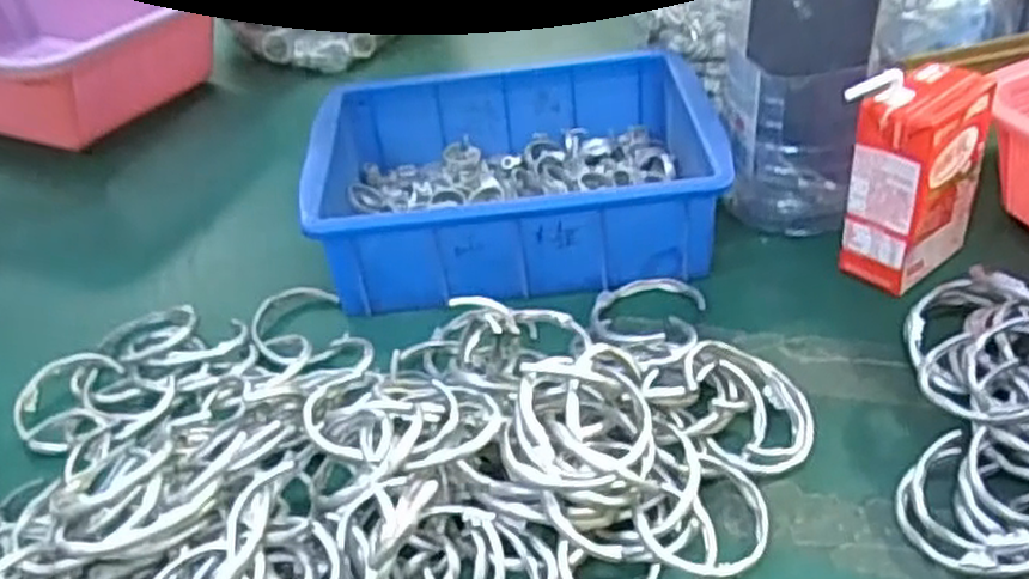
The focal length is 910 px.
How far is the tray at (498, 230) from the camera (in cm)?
58.3
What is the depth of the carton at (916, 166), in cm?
50.1
